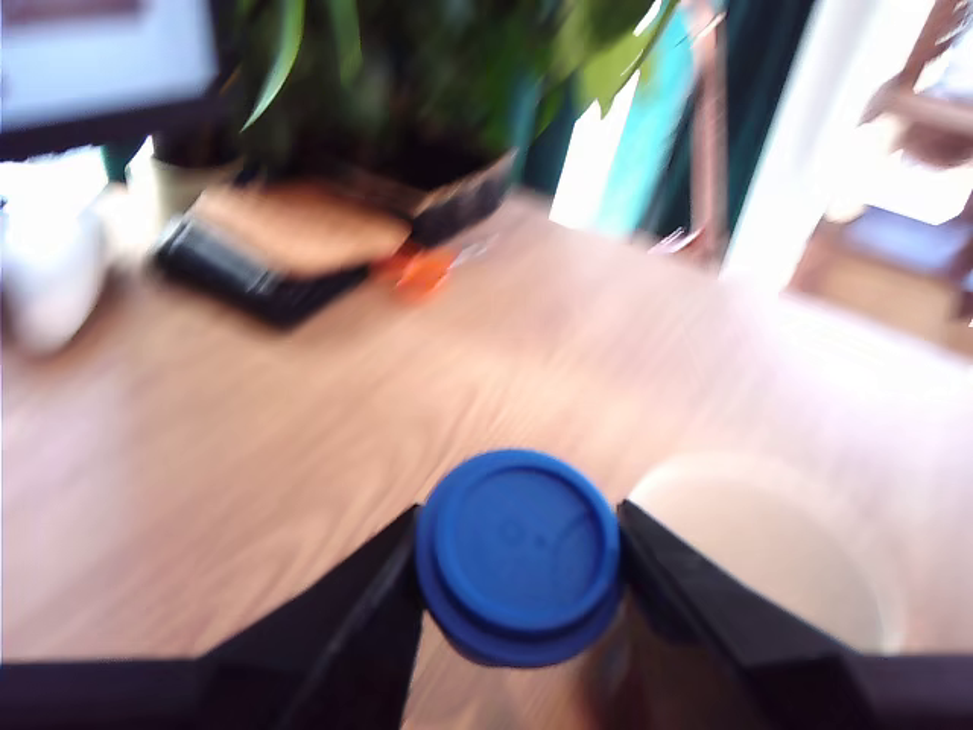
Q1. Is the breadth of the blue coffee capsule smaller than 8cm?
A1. yes

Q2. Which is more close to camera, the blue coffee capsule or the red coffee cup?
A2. the blue coffee capsule

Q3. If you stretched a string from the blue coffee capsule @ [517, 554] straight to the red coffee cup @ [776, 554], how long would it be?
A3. Roughly 17.4cm in a straight line.

